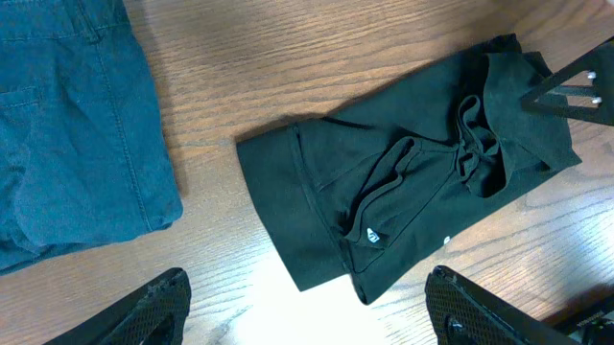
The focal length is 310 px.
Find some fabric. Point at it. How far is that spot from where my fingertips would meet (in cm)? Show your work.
Where the fingertips would meet: pixel (306, 283), depth: about 9.5 cm
Fabric: pixel (374, 178), depth: about 37.3 cm
Ahead = object depth - fingertip depth = 37.3 - 9.5 = 27.8 cm
Right of the fingertips: about 7.9 cm
Down from the fingertips: about -2.7 cm
Total distance = sqrt(ahead^2 + right^2 + down^2) = sqrt(27.8^2 + 7.9^2 + (-2.7)^2) = 29.0 cm
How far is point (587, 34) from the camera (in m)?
0.47
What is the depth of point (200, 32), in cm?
37.0
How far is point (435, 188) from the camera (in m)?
0.39
